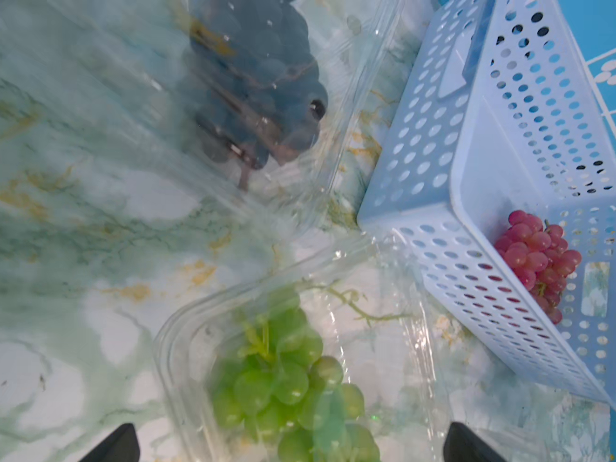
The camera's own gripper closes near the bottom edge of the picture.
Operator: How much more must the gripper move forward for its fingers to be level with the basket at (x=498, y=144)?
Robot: Around 32.6 centimetres forward.
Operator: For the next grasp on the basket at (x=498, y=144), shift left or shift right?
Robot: Should be right.
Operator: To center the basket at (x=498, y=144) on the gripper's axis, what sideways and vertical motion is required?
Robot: Move the gripper 25.2 centimetres right and 3.7 centimetres up.
